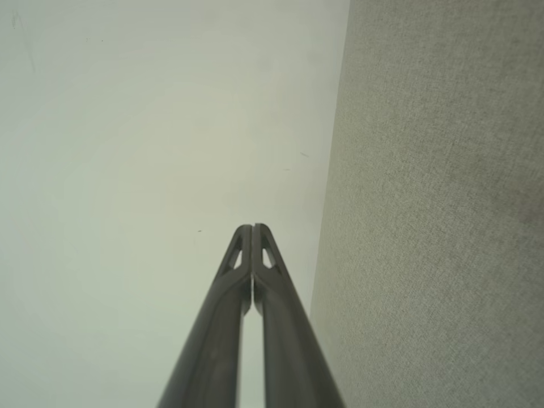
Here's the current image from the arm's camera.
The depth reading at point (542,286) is 12.3 cm.
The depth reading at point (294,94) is 48.9 cm.
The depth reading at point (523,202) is 13.4 cm.
